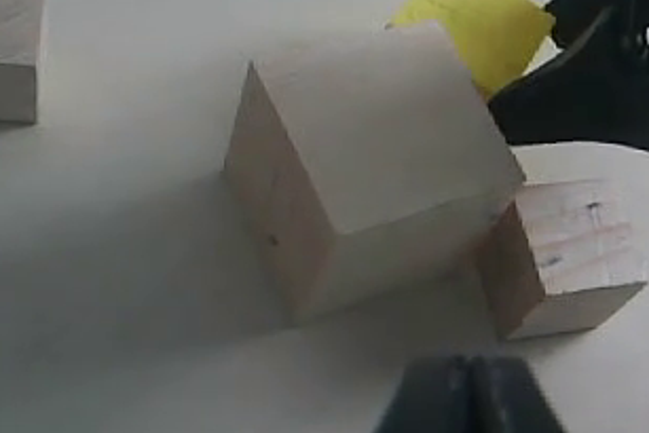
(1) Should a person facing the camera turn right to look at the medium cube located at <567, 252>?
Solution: No.
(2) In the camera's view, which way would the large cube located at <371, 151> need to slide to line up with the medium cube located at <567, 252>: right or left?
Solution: Right.
